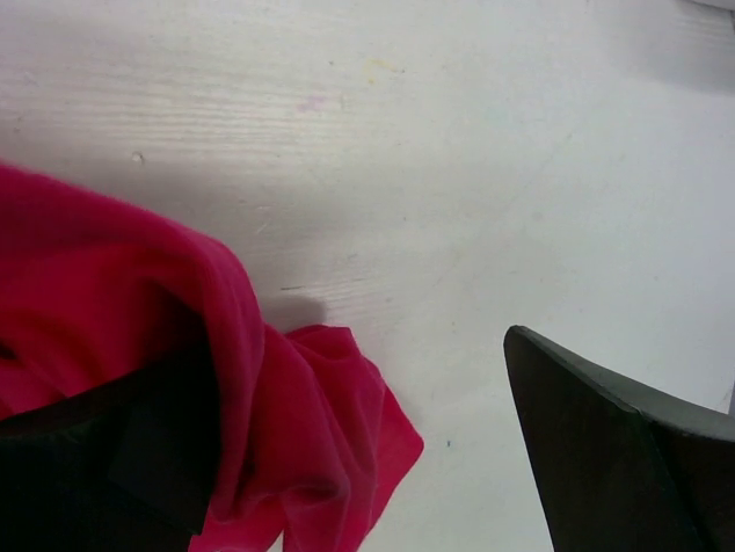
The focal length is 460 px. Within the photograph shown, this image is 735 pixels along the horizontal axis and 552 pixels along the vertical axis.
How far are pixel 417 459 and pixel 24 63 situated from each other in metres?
0.26

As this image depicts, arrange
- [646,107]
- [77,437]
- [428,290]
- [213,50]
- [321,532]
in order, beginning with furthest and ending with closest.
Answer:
[646,107], [428,290], [213,50], [321,532], [77,437]

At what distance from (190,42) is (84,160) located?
61mm

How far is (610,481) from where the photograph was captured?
3.22 inches

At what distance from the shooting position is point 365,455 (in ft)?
0.53

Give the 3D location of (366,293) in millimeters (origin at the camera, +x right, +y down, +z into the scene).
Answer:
(0, 9, 234)

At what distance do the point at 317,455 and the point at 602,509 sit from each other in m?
0.07

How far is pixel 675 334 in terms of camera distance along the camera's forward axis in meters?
0.35

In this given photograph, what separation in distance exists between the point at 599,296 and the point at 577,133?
0.361 ft

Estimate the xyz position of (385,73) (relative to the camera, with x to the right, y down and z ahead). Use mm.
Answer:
(8, -95, 214)

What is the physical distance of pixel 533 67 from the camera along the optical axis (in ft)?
0.81

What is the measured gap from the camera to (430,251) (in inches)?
9.59

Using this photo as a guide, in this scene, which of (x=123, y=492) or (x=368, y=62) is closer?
(x=123, y=492)

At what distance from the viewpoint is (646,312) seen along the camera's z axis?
32.9 centimetres

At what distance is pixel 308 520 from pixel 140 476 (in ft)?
0.22

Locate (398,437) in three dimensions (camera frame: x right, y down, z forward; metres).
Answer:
(0.017, 0.089, 0.248)

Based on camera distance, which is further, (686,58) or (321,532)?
(686,58)

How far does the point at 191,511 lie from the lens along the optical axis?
11.0 centimetres

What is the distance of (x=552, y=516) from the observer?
10.8 centimetres

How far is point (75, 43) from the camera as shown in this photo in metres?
0.17

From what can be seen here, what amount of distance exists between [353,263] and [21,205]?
0.14 m

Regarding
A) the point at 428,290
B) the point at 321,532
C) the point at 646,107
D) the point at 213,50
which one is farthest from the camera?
the point at 646,107

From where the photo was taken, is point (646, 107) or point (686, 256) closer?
point (646, 107)
